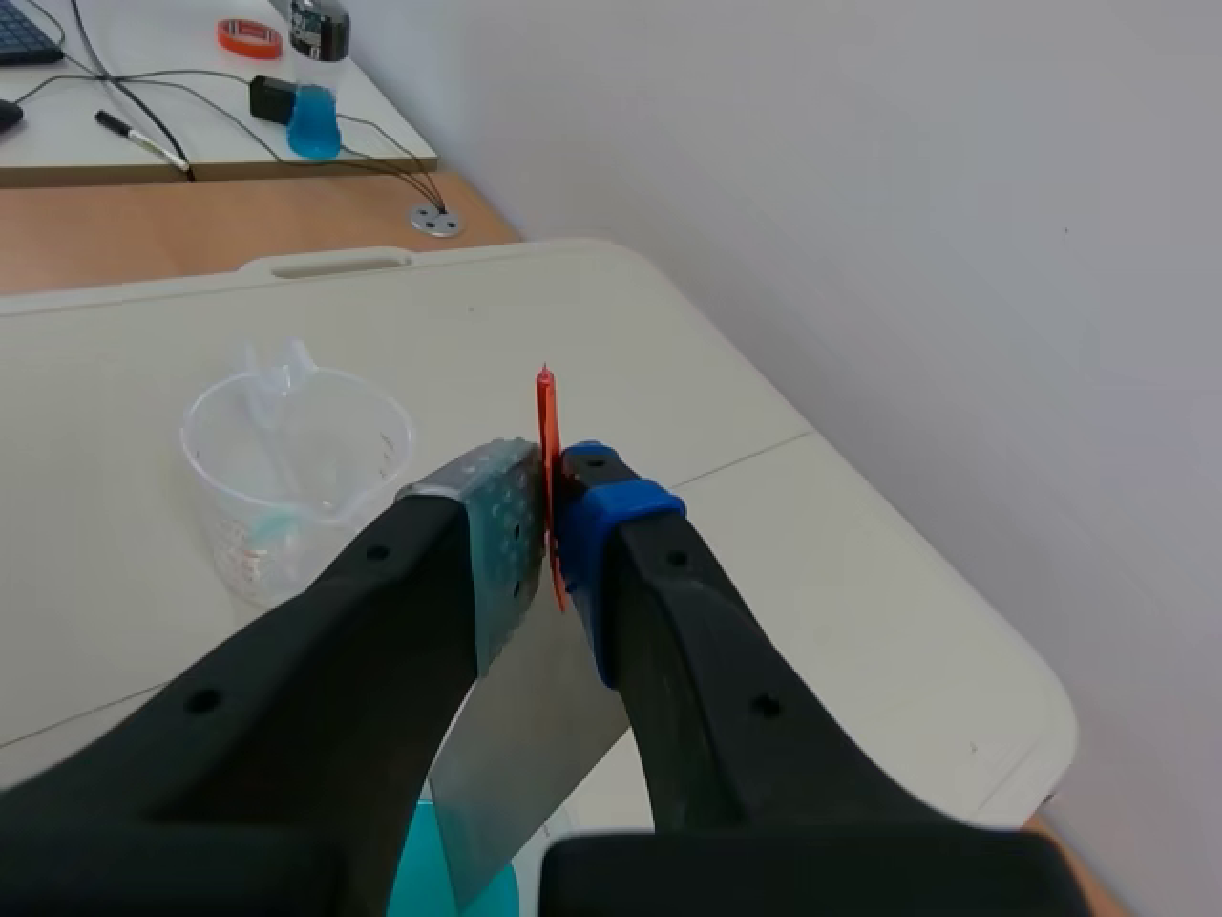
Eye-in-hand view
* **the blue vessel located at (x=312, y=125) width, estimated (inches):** 2.5
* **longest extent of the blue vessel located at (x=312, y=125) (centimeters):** 9.3
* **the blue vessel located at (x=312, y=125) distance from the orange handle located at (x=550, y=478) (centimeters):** 105.1
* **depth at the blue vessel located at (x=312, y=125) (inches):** 39.0
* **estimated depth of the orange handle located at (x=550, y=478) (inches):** 5.1
